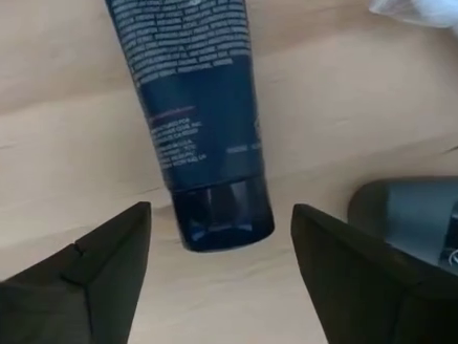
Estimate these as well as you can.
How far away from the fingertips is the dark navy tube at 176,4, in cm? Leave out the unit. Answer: 6.5
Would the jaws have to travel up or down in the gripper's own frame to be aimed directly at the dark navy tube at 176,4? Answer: up
